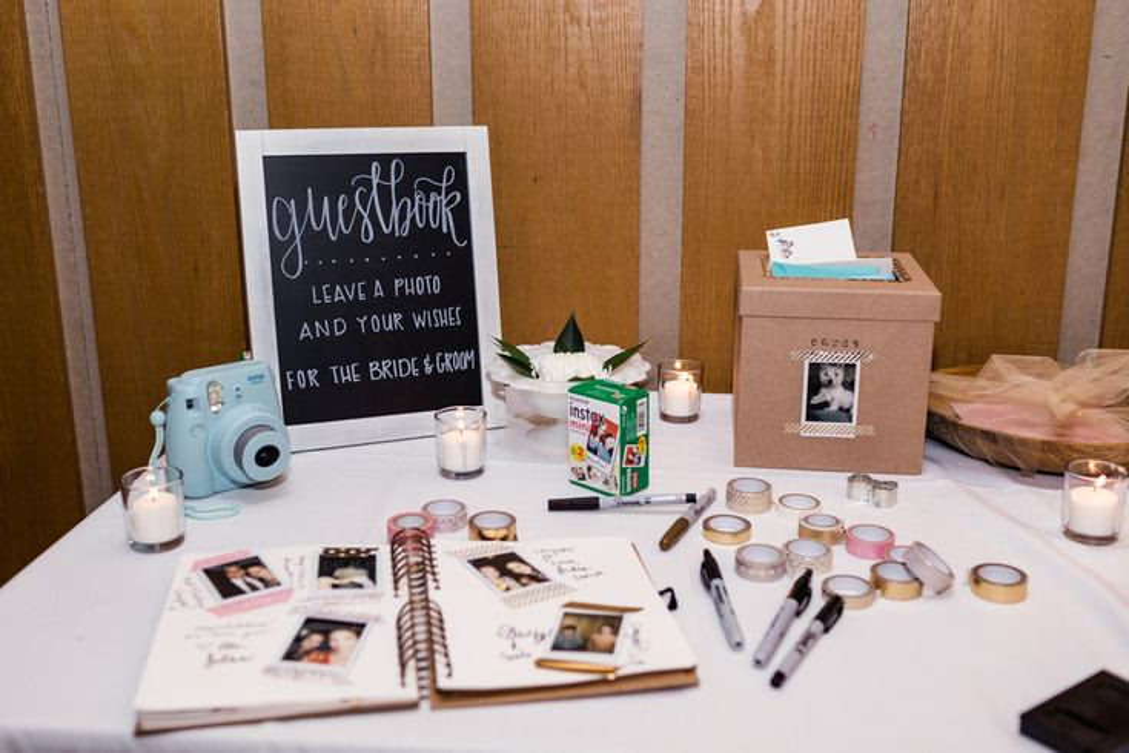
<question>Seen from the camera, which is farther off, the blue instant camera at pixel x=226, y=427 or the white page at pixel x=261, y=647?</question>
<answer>The blue instant camera</answer>
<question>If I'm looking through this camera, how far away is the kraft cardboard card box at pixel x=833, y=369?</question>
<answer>About 149.1 centimeters</answer>
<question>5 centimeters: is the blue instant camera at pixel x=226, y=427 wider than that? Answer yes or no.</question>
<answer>Yes</answer>
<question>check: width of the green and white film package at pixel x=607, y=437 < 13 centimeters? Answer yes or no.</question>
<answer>Yes</answer>
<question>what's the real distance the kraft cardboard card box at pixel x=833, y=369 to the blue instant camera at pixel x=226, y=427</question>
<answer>About 55.8 centimeters</answer>
